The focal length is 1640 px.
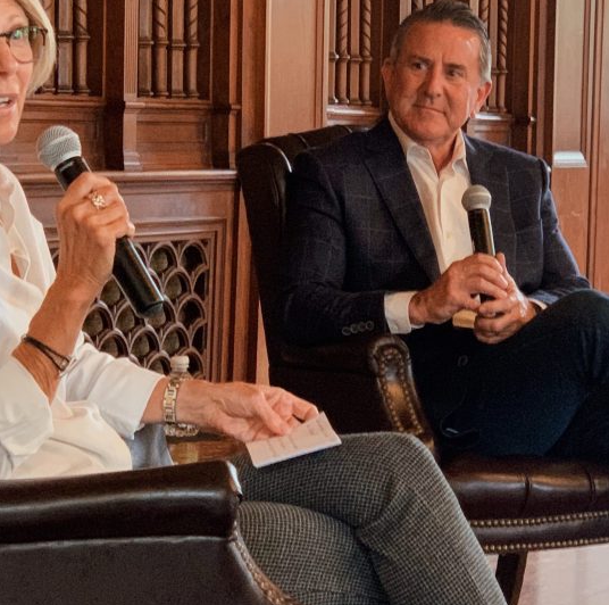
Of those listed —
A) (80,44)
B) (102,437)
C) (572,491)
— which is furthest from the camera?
(80,44)

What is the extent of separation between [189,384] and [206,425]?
0.21ft

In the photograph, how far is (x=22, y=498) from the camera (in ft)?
5.66

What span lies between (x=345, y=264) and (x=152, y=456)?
979 millimetres

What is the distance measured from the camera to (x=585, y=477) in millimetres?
2858

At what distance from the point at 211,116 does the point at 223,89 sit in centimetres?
8

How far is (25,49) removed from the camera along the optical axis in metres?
2.18

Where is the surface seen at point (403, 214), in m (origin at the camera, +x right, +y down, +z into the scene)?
(0.20, -0.17, 3.23)

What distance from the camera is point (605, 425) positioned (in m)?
2.94

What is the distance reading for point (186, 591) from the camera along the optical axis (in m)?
1.76

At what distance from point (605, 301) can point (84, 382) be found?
3.56 feet

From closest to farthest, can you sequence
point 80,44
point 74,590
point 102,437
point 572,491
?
point 74,590 → point 102,437 → point 572,491 → point 80,44

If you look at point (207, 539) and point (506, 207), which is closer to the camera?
point (207, 539)

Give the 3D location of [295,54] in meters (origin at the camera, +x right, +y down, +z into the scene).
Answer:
(-0.02, -0.64, 4.22)

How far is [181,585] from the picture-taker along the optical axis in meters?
1.76

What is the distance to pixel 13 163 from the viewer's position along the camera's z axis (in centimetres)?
356

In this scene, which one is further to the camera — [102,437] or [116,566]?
[102,437]

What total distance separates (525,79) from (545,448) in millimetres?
2556

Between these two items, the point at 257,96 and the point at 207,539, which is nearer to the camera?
the point at 207,539

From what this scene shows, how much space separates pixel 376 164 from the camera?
3.26 metres

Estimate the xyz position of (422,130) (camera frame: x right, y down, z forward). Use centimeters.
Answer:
(23, -34, 325)

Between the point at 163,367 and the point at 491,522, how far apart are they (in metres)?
1.40

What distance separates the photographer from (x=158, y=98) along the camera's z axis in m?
3.98
